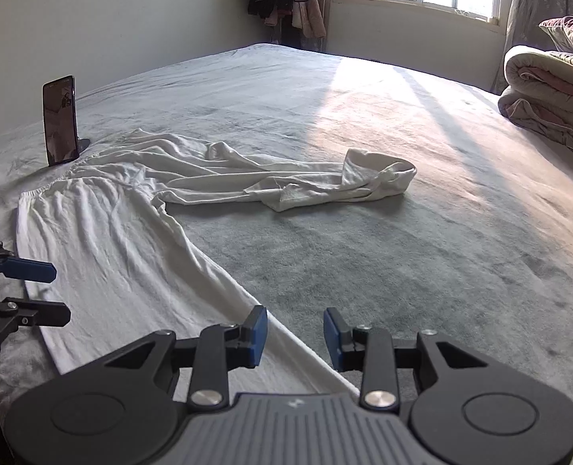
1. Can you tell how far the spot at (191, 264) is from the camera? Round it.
approx. 0.23 m
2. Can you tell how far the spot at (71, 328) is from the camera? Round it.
approx. 0.18 m
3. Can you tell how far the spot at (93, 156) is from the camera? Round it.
approx. 0.40 m
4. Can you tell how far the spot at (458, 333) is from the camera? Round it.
approx. 0.18 m
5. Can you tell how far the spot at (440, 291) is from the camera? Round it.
approx. 0.21 m
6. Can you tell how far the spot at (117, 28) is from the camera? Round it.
approx. 1.29 m
